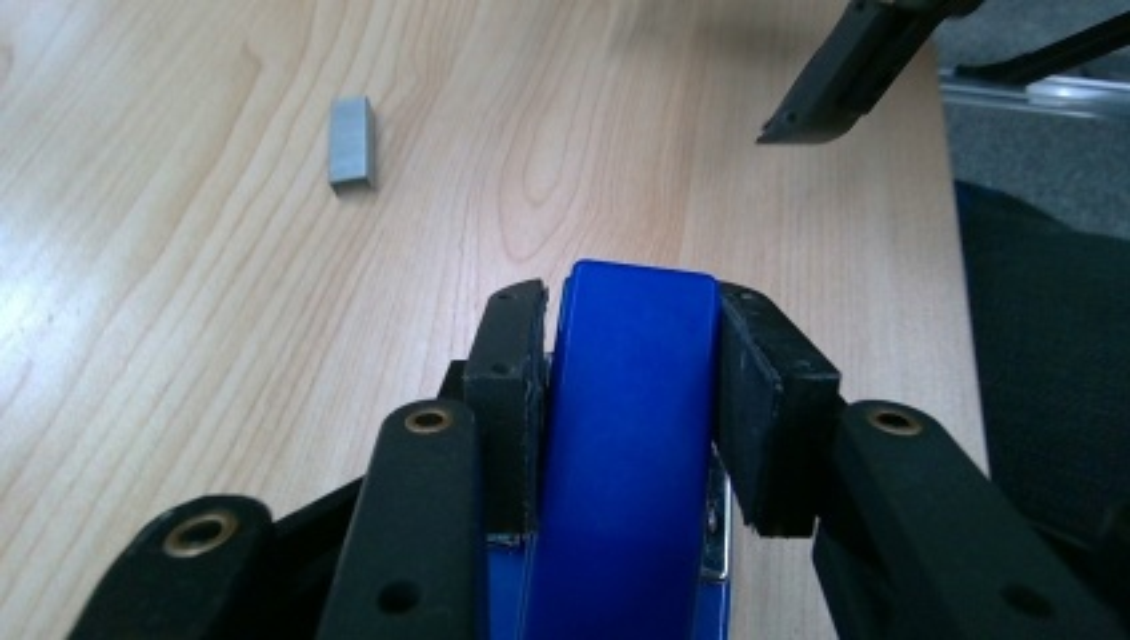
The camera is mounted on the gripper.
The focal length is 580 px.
Find the small staple block. Give the pixel, then the depth in mm.

column 347, row 140, 188 millimetres

At which pixel can you see the blue stapler, and how far away, in mm?

column 627, row 441, 85 millimetres

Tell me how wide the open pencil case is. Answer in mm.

I can't answer that: there isn't an open pencil case in the photo.

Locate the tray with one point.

I don't see any tray in this image.

